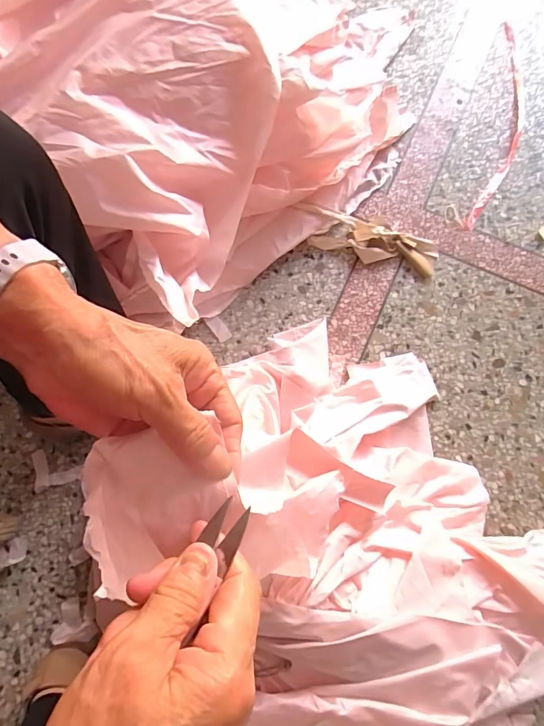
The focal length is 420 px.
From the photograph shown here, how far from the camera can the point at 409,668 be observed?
476mm

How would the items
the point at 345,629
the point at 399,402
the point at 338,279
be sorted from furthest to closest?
1. the point at 338,279
2. the point at 399,402
3. the point at 345,629

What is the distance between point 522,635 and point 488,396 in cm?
31.4

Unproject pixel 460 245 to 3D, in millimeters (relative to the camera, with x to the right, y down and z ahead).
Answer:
(317, -196, 708)

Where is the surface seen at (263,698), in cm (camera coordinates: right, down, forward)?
(-1.0, 37.8, 47.6)

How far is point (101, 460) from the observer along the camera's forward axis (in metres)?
0.236

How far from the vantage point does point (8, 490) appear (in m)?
0.591

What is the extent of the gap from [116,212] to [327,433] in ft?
1.224

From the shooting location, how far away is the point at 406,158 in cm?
74.7

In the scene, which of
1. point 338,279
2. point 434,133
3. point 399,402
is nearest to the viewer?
point 399,402

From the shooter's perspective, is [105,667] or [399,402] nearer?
[105,667]

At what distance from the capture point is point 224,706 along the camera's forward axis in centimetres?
16.1

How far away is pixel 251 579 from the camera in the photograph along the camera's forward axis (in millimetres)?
206

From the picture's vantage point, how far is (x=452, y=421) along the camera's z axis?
0.637 meters

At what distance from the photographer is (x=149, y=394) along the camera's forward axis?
20.8cm

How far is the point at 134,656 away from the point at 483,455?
59.0cm

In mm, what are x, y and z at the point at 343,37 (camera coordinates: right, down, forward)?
(108, -492, 640)

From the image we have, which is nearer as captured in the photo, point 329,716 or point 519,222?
point 329,716

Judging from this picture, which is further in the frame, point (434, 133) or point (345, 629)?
point (434, 133)

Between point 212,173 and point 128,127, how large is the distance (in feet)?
0.352

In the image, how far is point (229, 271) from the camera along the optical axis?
659 millimetres

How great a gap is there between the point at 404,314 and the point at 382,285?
5.9 centimetres
